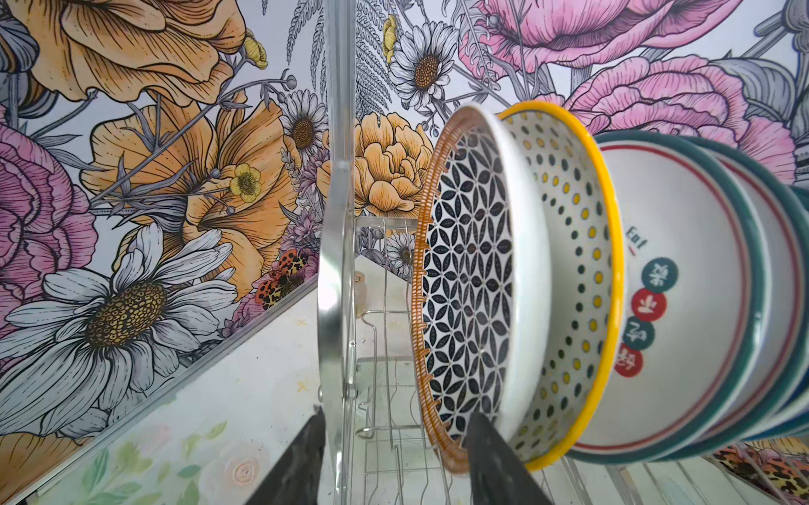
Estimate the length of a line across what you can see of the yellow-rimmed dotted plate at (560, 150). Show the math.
True span ≈ 13.5 cm
Edges: (559, 107), (569, 448)
Apparent span = √((569 - 559)² + (448 - 107)²) = 341 px
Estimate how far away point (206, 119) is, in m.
0.39
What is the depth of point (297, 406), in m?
0.47
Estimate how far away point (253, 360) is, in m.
0.52
